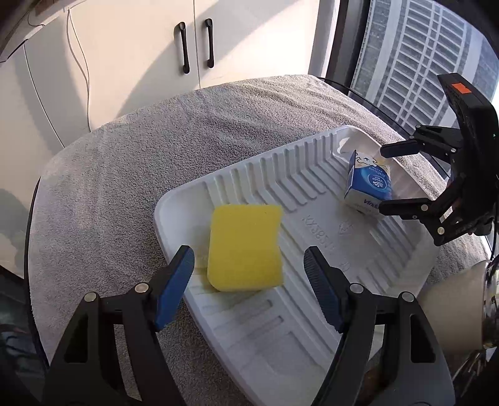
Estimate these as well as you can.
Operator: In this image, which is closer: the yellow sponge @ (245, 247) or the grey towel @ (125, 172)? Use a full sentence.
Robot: Between the grey towel @ (125, 172) and the yellow sponge @ (245, 247), the nearer to the camera turns out to be the yellow sponge.
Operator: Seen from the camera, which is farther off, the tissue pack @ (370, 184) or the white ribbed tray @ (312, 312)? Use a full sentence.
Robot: For the tissue pack @ (370, 184) versus the white ribbed tray @ (312, 312), the deeper object is the tissue pack.
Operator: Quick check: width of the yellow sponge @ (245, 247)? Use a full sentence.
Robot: The real width of the yellow sponge @ (245, 247) is roughly 5.0 cm.
